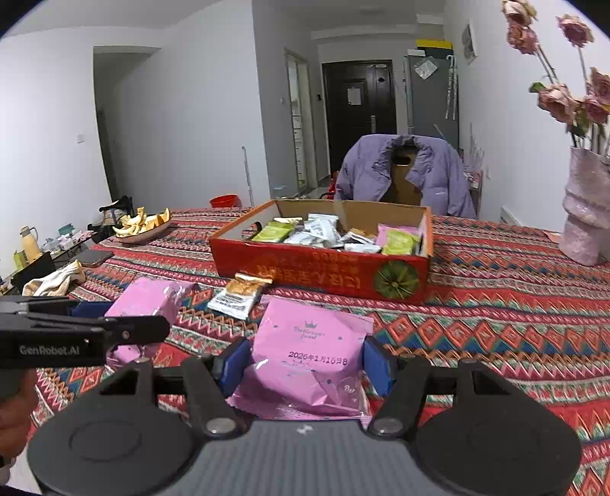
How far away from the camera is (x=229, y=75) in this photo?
2336 millimetres

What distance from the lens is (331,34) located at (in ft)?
10.672

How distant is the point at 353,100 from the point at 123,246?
4.513 meters

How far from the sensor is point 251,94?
2.399 meters

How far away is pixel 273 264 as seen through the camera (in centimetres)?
39.4

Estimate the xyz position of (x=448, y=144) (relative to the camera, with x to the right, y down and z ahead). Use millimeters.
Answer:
(620, -571, 1032)

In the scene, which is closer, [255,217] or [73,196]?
[255,217]

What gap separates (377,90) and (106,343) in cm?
488.7

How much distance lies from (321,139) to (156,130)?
2.578m

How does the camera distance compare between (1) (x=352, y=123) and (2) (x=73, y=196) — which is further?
(1) (x=352, y=123)

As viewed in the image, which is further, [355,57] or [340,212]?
[355,57]

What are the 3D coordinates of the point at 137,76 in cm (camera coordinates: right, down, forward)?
(-224.3, -264.5, 255.0)

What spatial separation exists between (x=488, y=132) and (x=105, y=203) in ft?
10.999

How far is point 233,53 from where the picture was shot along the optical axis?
7.180ft

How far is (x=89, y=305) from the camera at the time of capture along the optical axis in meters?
0.180

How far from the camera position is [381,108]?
3917 mm

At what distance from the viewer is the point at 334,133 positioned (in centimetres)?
436.4

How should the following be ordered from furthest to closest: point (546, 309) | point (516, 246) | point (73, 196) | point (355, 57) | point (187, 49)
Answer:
point (355, 57) > point (187, 49) > point (73, 196) > point (516, 246) > point (546, 309)

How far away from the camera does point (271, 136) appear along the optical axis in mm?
2764

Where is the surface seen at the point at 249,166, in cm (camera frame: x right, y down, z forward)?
(-61.3, -116.7, 283.1)

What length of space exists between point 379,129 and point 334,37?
1794mm

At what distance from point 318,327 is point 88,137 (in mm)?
3095

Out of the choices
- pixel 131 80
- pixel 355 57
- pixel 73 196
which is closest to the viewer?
pixel 73 196
